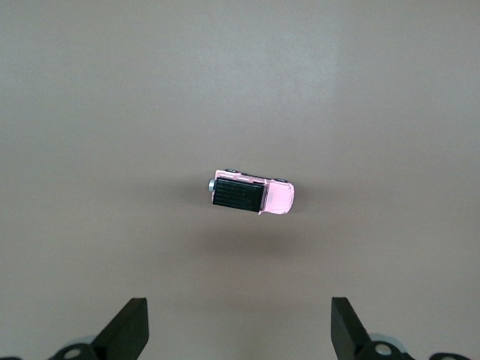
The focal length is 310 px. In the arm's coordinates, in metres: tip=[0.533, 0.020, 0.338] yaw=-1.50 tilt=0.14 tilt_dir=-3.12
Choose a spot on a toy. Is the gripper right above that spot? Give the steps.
Toy: pixel (240, 190)
Going straight down, the gripper lands at: (254, 180)
Offset right in the picture ~ -0.021 m
Offset up in the picture ~ -0.013 m
Picture right, in the arm's axes = (cos(yaw), sin(yaw)) = (cos(-1.50), sin(-1.50)) = (0.071, -0.997)
Picture up, in the arm's axes = (-sin(yaw), cos(yaw)) = (0.997, 0.071)
Move = offset right * picture right + offset up * picture up = -0.021 * (0.071, -0.997) + (-0.013) * (0.997, 0.071) = (-0.014, 0.020) m
New position = tip + move = (0.533, 0.020) + (-0.014, 0.020) = (0.519, 0.040) m
Distance to move = sqrt((-0.014)**2 + 0.020**2) = 0.024 m
Lined up (within 0.02 m)? 0.024 >= 0.02, so no
